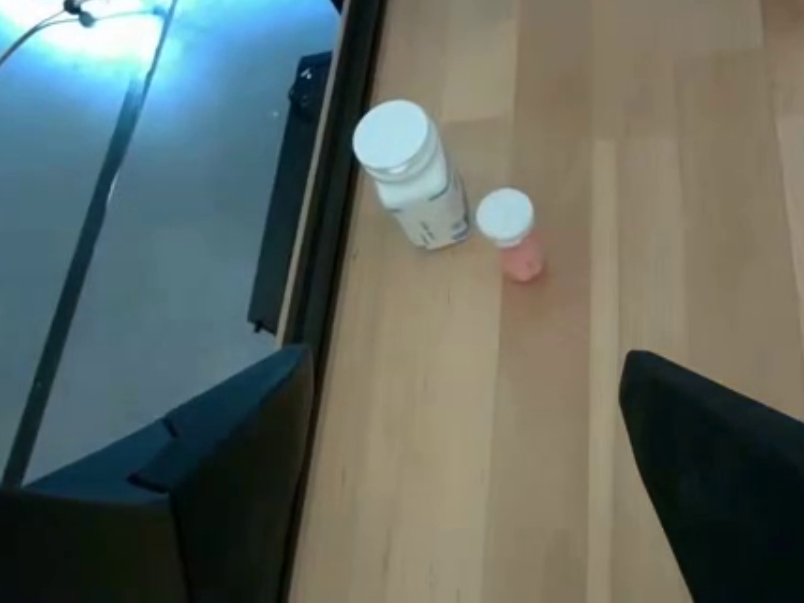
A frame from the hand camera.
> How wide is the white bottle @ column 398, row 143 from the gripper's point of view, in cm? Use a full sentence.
The estimated width of the white bottle @ column 398, row 143 is 4 cm.
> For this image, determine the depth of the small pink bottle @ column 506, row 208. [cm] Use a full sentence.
The small pink bottle @ column 506, row 208 is at a depth of 28 cm.
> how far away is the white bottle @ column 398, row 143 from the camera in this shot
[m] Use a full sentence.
The distance between the lens and the white bottle @ column 398, row 143 is 0.29 m.
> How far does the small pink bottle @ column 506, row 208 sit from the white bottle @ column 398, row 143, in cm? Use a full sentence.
The small pink bottle @ column 506, row 208 lies at a distance from the white bottle @ column 398, row 143 of about 6 cm.
